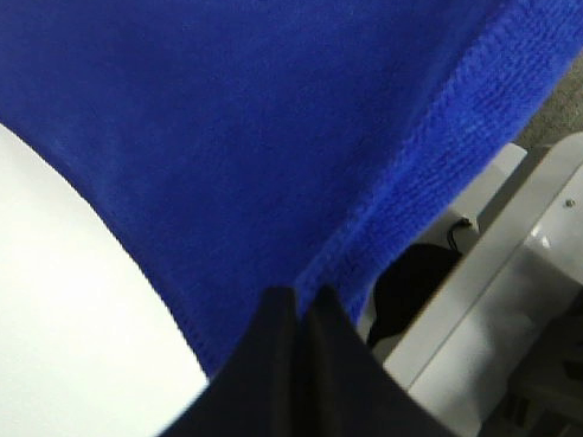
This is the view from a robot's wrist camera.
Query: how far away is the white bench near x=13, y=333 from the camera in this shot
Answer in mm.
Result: About 341 mm.
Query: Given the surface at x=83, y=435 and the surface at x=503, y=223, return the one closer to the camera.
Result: The nearer one is the surface at x=83, y=435.
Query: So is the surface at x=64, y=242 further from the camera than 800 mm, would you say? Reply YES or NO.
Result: NO
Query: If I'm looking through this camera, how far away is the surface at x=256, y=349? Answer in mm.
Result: 92 mm or so.
